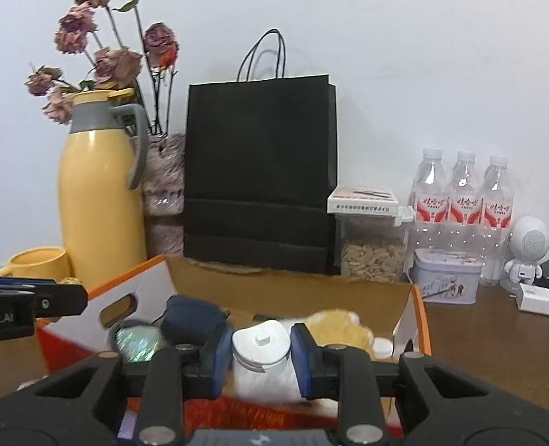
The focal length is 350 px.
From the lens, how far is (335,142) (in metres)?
0.558

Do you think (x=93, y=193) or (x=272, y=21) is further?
(x=272, y=21)

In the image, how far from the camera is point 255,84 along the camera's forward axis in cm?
54.5

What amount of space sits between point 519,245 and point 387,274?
0.253m

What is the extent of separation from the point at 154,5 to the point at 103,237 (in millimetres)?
546

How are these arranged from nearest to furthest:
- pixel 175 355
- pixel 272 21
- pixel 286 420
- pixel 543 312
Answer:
pixel 175 355
pixel 286 420
pixel 543 312
pixel 272 21

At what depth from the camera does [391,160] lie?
605 millimetres

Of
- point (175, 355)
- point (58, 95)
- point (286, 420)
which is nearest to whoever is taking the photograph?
point (175, 355)

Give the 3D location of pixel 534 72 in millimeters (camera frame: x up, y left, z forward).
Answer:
(287, -483, 484)

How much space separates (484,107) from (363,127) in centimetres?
23.4

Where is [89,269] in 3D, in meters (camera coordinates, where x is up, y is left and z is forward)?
(-0.067, 0.279, 0.483)

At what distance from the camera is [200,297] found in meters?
0.466

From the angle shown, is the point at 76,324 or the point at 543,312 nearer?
the point at 76,324

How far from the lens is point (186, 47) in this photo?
66.4 centimetres

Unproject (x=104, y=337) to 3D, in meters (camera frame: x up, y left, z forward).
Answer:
(-0.123, 0.185, 0.339)

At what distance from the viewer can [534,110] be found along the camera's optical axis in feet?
1.642

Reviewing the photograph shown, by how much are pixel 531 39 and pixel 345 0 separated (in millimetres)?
368

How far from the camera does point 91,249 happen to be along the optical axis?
0.479m

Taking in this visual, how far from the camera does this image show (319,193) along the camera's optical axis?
20.96 inches

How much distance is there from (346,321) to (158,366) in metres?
0.242

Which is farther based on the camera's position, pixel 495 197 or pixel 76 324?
pixel 495 197

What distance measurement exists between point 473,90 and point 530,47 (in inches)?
6.56

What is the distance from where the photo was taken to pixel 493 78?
51.4 centimetres
